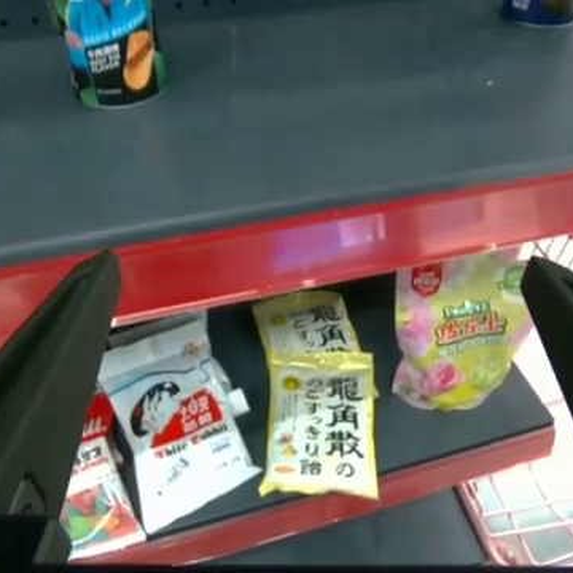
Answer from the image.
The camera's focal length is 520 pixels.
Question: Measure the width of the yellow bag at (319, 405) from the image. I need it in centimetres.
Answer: 12

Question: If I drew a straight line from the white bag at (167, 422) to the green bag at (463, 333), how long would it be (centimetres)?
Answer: 36

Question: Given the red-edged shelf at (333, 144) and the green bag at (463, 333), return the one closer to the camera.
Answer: red-edged shelf

